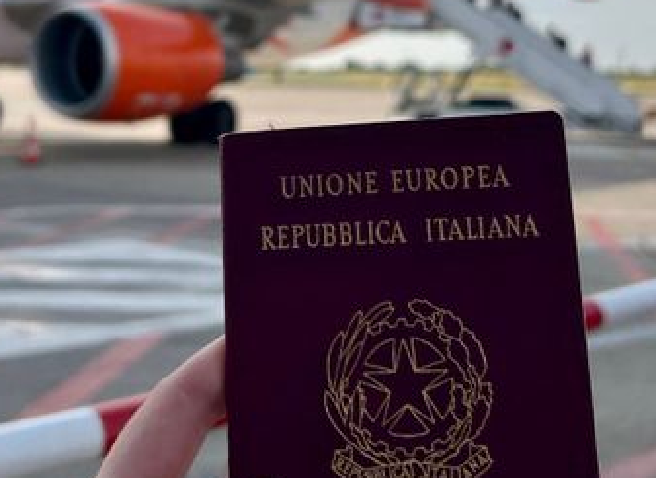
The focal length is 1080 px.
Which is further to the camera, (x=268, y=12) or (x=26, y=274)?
(x=268, y=12)

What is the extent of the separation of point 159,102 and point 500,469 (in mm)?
12262

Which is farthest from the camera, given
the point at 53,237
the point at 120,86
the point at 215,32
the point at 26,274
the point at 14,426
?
the point at 215,32

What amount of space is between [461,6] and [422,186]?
1757cm

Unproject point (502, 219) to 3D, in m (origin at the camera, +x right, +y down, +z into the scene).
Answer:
(0.17, -0.02, 1.02)

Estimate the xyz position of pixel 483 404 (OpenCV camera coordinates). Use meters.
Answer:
(0.15, 0.16, 1.01)

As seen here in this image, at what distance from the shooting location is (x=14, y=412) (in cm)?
430

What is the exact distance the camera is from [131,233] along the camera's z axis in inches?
338

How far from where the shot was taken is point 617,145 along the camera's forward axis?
17.1 metres

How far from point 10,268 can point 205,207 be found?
3.06 m

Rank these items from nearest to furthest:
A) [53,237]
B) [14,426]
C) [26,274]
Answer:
[14,426], [26,274], [53,237]

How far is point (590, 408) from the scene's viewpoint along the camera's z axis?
1.01m

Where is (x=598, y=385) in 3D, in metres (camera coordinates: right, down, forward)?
(1.20, 0.65, 4.77)

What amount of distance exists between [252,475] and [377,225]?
26 cm

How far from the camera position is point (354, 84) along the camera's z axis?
64160 mm

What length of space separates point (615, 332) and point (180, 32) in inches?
345

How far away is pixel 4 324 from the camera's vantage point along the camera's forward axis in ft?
18.7

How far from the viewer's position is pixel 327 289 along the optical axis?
102cm

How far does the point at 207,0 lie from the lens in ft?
46.9

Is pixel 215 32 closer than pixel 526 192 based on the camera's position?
No

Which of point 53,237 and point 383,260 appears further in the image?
point 53,237

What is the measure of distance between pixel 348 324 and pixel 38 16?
14.1 meters

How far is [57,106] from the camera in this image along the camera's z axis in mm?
12674
